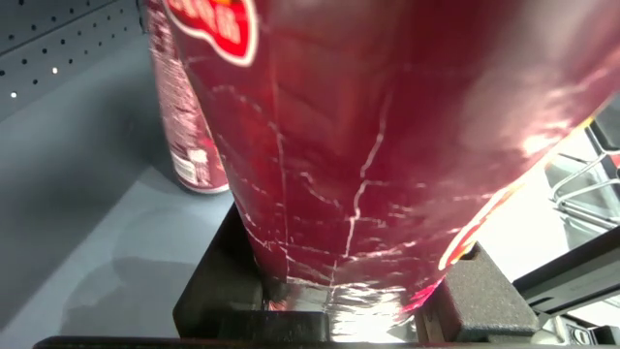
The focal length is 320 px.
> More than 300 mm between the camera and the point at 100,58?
Yes
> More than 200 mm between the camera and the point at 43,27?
Yes
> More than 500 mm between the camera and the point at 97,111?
No
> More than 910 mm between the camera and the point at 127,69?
No
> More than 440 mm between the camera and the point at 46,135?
No
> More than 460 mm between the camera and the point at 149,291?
No
